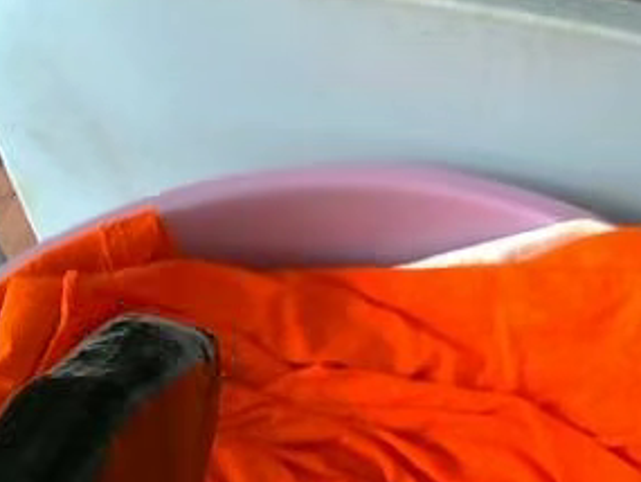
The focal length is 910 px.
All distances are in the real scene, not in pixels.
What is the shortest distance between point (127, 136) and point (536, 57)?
173mm

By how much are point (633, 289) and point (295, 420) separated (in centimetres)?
12.5

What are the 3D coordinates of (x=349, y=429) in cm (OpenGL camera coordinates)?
(1.1, -6.6, -32.2)

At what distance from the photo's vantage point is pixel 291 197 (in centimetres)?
34.0

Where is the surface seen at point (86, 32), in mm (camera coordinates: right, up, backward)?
(-88, 79, -370)

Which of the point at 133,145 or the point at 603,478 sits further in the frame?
the point at 133,145

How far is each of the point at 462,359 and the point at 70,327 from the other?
0.442 feet

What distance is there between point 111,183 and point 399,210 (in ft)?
0.458

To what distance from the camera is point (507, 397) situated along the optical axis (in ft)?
1.044

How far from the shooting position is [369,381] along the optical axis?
329 millimetres

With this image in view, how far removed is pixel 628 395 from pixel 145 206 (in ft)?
0.589

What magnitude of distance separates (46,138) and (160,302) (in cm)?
12.1

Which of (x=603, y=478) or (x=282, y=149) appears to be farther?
(x=282, y=149)

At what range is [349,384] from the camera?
1.079 ft

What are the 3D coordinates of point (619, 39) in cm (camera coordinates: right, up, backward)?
(10.5, 7.1, -31.3)

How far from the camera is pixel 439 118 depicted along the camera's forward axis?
0.347 meters

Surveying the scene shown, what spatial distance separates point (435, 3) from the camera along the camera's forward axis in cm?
32.6

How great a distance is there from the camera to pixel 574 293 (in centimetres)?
31.2

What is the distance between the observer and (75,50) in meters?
0.376

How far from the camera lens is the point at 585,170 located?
0.341m
